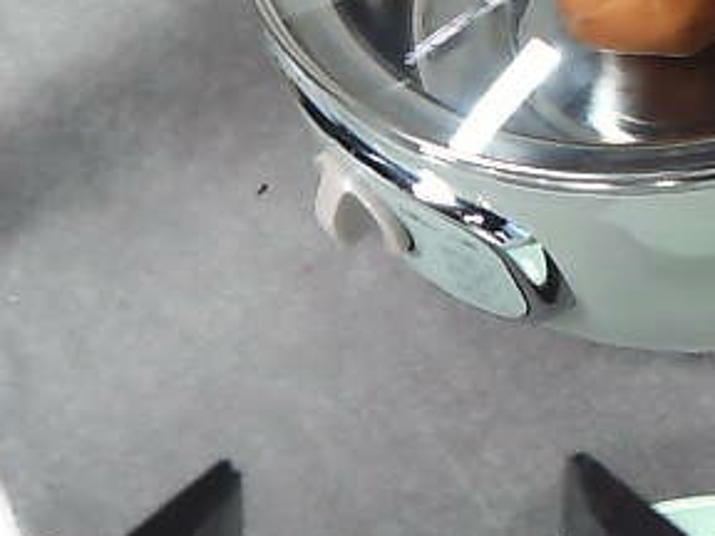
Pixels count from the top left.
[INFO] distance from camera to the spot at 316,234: 0.436m.
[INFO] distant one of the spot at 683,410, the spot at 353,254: The spot at 353,254.
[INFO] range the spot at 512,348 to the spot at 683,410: 0.062m.
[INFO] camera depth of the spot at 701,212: 0.255m.
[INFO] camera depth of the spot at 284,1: 0.312m.
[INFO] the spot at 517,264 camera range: 0.296m.
